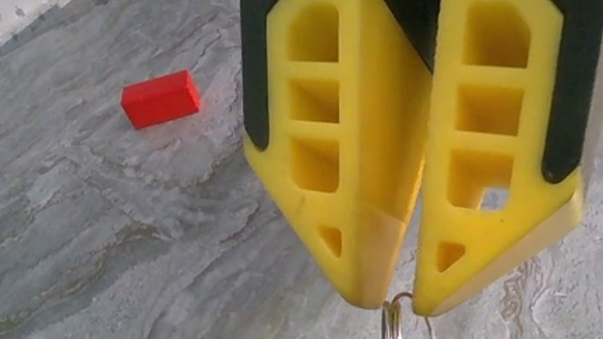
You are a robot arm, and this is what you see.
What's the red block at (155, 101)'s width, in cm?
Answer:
3.8 centimetres
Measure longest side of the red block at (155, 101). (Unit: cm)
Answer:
6.4 centimetres
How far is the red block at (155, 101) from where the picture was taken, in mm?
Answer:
480 millimetres
